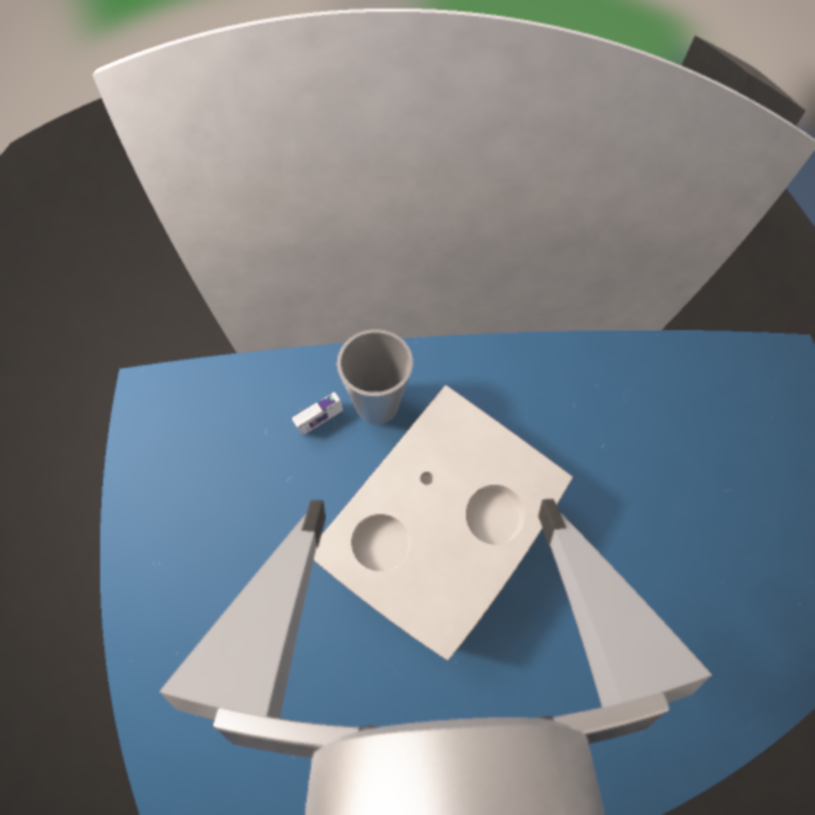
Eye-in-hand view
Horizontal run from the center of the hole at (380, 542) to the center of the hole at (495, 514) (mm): 98
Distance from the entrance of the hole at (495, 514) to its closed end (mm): 16
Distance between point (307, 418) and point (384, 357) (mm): 98
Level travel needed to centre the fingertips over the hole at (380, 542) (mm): 24
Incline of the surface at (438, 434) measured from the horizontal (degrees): 0
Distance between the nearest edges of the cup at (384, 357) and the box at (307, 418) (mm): 12
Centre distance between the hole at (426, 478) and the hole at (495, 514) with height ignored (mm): 65
